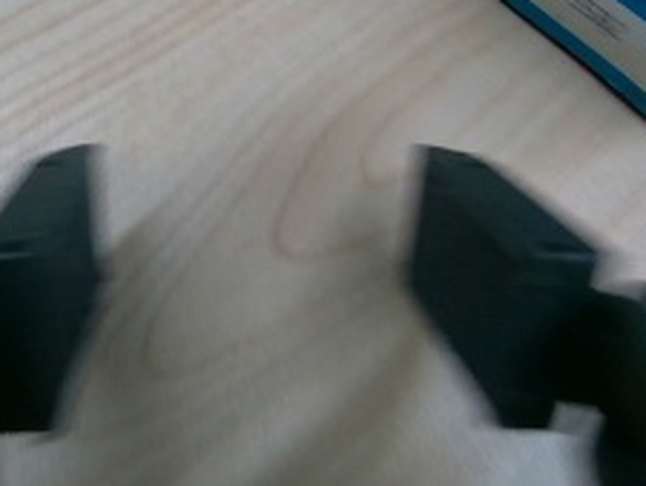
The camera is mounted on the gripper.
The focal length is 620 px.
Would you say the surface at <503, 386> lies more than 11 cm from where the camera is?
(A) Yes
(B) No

(B) No

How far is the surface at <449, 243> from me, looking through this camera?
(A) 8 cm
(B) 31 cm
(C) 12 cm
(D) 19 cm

(A) 8 cm

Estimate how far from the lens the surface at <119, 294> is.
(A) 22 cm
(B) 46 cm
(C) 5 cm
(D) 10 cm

(D) 10 cm

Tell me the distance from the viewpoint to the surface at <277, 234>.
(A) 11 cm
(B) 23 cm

(A) 11 cm

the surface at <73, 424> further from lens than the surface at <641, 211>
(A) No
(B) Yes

(A) No

